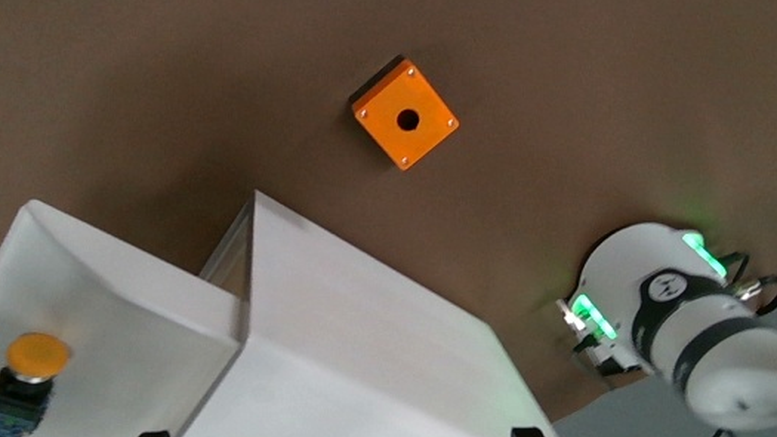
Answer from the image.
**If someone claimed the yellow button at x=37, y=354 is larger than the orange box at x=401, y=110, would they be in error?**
Yes

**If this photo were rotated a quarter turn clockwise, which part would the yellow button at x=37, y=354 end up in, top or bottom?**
Top

